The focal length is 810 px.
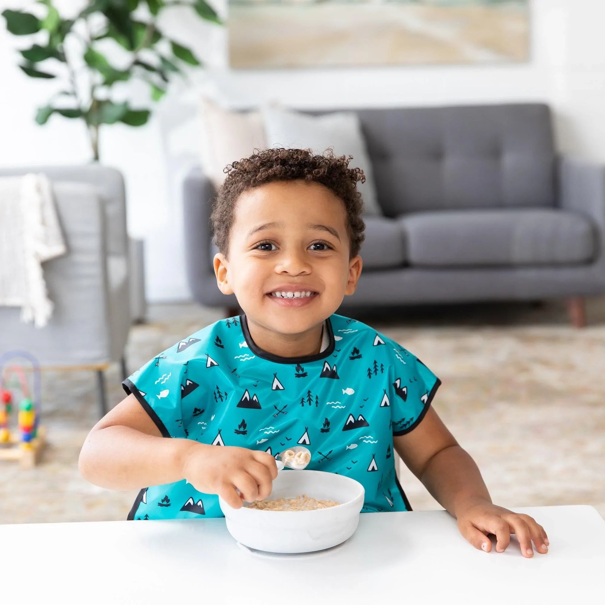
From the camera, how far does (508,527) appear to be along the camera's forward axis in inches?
25.9

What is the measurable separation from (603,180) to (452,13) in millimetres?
1160

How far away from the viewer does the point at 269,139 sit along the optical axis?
328 centimetres

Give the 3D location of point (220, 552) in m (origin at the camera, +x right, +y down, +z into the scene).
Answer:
(-0.06, 0.19, 0.63)

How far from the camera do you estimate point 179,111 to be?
3.79 meters

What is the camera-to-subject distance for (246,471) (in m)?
0.63

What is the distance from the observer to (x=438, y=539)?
65 centimetres

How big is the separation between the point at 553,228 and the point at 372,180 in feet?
2.70

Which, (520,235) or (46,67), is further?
(46,67)

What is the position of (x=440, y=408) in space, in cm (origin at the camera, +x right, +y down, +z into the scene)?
(40, 30, 234)

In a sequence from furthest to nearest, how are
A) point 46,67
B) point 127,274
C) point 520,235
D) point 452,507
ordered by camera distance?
point 46,67 > point 520,235 > point 127,274 > point 452,507

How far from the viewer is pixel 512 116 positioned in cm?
362

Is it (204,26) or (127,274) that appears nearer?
(127,274)

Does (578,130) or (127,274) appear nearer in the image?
(127,274)

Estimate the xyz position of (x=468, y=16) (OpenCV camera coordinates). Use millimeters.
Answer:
(760, -1311, 3736)

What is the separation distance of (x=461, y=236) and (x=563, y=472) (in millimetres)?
1360

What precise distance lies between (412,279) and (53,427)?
149cm

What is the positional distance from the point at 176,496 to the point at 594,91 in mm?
3588

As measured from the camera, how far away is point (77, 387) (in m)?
2.61

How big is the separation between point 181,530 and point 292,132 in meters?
2.78

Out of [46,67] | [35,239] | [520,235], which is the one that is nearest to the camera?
[35,239]

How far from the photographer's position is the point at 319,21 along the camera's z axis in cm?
374

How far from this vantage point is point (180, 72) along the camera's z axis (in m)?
3.42
